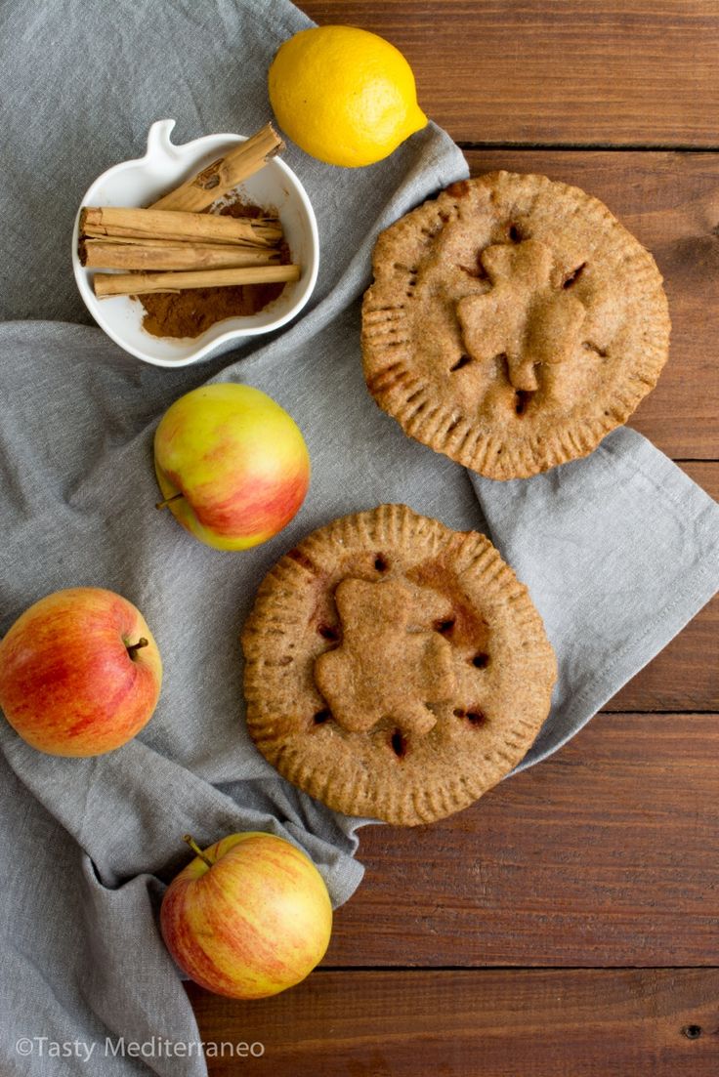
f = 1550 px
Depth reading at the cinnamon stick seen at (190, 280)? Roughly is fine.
~26 inches.
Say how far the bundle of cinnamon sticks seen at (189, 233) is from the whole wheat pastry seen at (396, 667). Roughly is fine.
~8 inches.
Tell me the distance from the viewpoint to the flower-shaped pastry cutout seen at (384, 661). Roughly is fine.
~27 inches.
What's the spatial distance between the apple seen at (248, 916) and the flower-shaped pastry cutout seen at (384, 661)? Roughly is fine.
~5 inches.
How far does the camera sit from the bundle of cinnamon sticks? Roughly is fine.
~26 inches.
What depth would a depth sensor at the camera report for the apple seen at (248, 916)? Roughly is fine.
~25 inches.
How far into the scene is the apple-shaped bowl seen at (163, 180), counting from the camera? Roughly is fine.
~26 inches.
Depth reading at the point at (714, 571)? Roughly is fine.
~28 inches.
